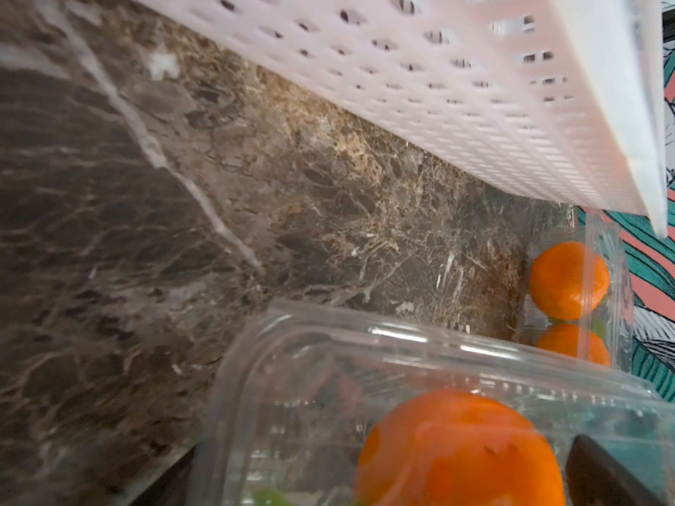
For a narrow frame that holds only half the photo, left or right, which half should go in so the orange at (555, 283) is included? right
Swinging the camera left or right would put the container at (595, 231) closer to the centre of view. Which is it? right
